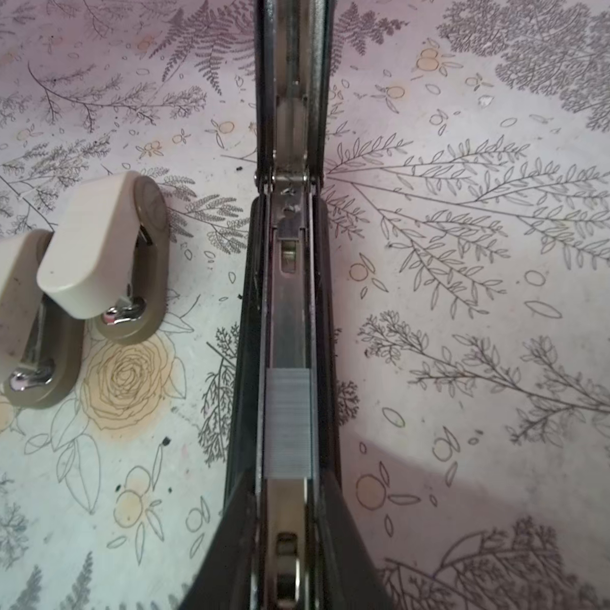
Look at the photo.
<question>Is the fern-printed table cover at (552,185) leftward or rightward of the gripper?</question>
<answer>Right</answer>
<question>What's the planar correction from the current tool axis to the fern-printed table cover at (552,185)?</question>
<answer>10.8 centimetres to the right and 6.3 centimetres up</answer>
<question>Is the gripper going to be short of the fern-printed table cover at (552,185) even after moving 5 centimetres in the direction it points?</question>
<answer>Yep</answer>
